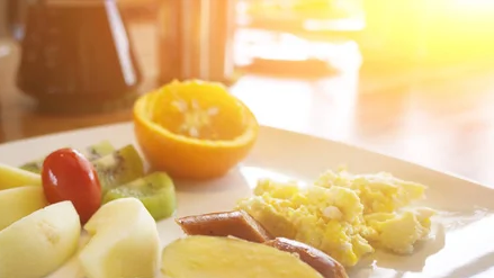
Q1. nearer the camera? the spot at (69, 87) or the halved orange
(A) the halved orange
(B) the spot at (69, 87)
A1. (A) the halved orange

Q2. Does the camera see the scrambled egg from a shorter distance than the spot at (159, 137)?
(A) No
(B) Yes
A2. (B) Yes

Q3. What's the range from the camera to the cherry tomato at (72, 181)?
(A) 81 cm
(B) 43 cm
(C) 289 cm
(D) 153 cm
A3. (B) 43 cm

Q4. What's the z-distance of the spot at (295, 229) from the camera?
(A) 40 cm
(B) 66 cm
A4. (A) 40 cm

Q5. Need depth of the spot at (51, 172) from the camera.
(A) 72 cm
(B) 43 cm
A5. (B) 43 cm

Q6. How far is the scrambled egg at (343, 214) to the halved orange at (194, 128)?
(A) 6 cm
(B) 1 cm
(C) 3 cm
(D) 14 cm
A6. (D) 14 cm

